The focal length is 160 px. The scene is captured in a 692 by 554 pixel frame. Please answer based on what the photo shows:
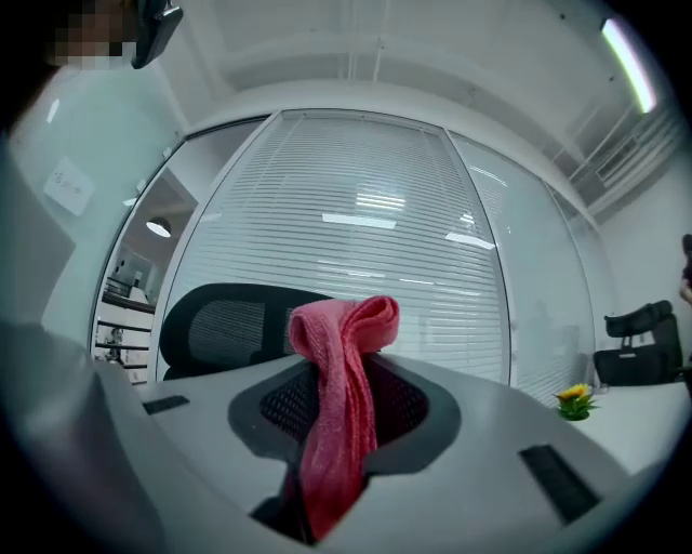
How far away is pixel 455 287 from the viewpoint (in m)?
0.44

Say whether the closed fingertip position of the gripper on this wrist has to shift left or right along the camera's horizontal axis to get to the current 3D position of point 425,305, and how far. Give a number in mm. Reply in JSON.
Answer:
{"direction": "right", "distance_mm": 223}

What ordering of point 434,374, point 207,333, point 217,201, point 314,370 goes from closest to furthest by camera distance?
1. point 434,374
2. point 314,370
3. point 207,333
4. point 217,201

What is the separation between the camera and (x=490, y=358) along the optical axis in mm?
358

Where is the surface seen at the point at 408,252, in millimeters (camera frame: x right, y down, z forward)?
(186, -64, 475)

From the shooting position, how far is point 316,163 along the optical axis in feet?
2.05

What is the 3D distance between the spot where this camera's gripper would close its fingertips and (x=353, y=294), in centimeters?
32.3

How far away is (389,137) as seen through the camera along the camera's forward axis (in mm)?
733

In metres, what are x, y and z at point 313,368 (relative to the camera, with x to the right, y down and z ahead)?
(-0.020, 0.056, 0.088)

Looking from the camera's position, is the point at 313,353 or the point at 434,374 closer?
the point at 434,374

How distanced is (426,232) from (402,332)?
1.093ft

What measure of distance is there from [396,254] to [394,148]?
2.037 ft

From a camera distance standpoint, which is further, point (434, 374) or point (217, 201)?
point (217, 201)

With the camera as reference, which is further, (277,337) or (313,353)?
(277,337)

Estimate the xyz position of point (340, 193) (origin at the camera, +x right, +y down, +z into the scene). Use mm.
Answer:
(-25, -295, 561)

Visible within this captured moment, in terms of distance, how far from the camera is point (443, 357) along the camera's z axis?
36.9 centimetres

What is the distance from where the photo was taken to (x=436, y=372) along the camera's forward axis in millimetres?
68

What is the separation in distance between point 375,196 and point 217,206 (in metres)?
0.62

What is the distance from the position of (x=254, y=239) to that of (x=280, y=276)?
6.53 inches

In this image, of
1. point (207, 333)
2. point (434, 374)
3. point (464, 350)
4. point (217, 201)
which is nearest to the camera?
point (434, 374)

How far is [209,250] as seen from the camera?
17.73 inches

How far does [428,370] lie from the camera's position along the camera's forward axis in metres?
0.07

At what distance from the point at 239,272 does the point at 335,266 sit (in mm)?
290

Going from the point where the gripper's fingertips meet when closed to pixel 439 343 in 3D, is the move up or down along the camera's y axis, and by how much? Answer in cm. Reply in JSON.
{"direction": "down", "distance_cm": 13.3}

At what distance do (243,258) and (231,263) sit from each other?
4.2 cm

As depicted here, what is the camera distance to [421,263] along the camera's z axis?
46.3 cm

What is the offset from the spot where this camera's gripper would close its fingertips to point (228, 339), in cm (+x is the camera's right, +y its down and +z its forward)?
(-17.9, 5.0, 10.8)
